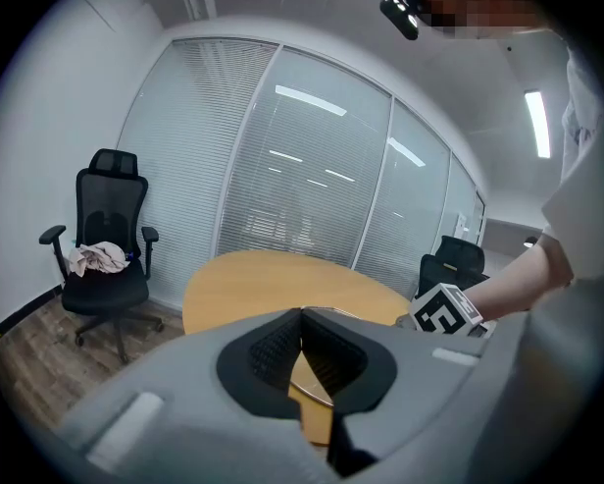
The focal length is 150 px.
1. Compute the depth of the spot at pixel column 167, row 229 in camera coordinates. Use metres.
0.877 meters
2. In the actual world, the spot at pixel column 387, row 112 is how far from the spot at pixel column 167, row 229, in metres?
2.146 meters
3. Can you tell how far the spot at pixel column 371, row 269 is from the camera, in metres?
1.308 meters
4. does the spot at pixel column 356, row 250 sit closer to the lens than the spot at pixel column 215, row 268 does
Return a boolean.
false
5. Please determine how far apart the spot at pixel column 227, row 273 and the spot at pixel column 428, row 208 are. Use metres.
1.946 meters
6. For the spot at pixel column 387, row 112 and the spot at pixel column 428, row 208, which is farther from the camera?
the spot at pixel column 428, row 208
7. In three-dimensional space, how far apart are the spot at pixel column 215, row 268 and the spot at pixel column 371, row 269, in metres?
1.272 meters
